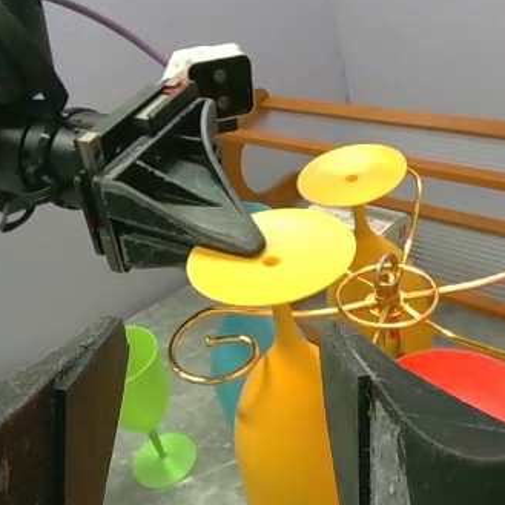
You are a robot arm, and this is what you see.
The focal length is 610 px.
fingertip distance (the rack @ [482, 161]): 433 millimetres
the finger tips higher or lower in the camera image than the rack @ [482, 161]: lower
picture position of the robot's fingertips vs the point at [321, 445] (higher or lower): higher
